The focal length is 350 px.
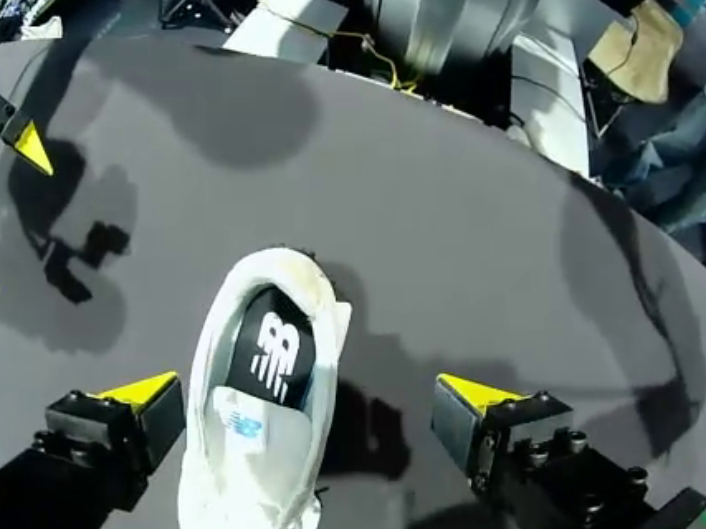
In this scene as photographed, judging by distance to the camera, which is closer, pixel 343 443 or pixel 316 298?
pixel 316 298

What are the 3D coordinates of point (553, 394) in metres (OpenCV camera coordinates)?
(0.193, 0.124, 0.279)

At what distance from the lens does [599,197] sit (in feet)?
1.104

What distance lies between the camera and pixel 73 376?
0.239 metres

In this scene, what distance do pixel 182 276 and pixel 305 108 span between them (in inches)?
7.93

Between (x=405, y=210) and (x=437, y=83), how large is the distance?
47.9cm

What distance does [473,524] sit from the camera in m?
0.243

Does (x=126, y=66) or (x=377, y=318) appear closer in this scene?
(x=377, y=318)

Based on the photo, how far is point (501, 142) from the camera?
338 millimetres

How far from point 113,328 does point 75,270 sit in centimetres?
7.7

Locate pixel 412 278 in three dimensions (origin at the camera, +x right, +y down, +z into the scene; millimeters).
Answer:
(50, 12, 293)

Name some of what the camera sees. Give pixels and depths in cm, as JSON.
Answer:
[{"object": "shoe", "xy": [247, 519], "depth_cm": 16.2}, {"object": "insole", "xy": [278, 349], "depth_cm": 23.1}]

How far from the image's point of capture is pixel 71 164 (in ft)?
0.942

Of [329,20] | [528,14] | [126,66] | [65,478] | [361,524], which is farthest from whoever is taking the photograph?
[329,20]

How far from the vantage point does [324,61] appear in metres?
0.641

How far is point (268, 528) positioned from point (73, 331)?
0.251m

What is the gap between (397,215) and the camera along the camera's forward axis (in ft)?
1.002

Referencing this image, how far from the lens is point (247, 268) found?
171 mm
